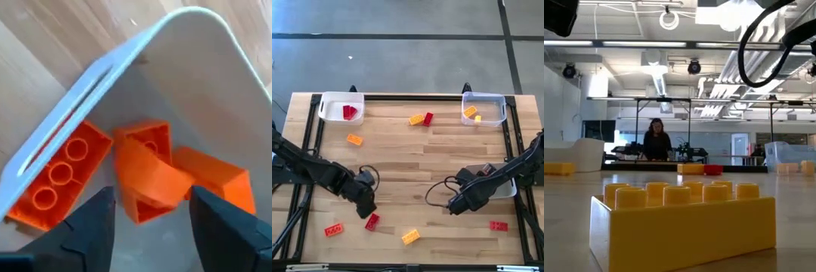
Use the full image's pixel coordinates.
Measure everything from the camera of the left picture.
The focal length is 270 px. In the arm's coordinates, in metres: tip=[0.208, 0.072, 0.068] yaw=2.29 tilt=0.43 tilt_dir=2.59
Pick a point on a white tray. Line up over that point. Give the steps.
White tray: at (216, 75)
Going straight down, the gripper lands at: (108, 162)
Error right in the picture ≈ 0.048 m
Error up in the picture ≈ 0.050 m
Picture right, in the arm's axes = (cos(yaw), sin(yaw)) = (cos(2.29), sin(2.29)) = (-0.659, 0.752)
Picture up, in the arm's axes = (-sin(yaw), cos(yaw)) = (-0.752, -0.659)
Move = error right * picture right + error up * picture up = 0.048 * (-0.659, 0.752) + 0.050 * (-0.752, -0.659) = (-0.069, 0.003) m
Goal = tip + move = (0.208, 0.072) + (-0.069, 0.003) = (0.139, 0.075) m
Distance to move = sqrt((-0.069)^2 + 0.003^2) = 0.069 m
Lined up already (within 0.02 m)? 0.069 >= 0.02, so no
